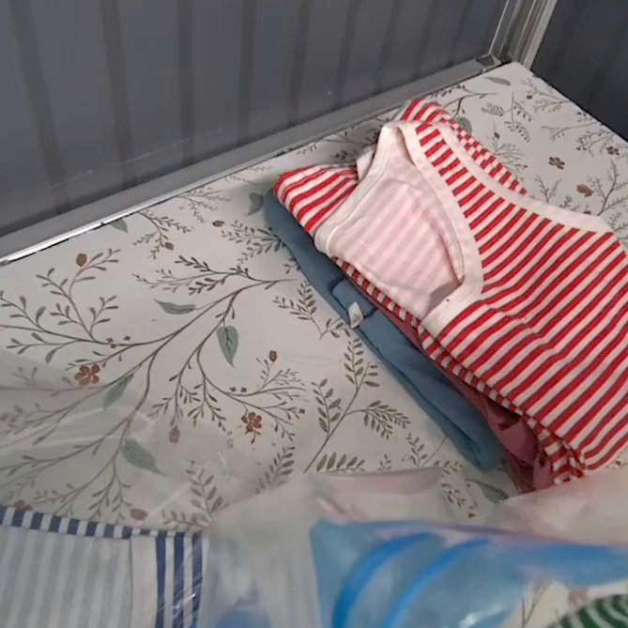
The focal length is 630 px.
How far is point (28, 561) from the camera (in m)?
0.322
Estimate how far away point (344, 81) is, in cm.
60.8
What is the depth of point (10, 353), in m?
0.392
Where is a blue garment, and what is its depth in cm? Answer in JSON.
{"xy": [416, 371], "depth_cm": 41.5}
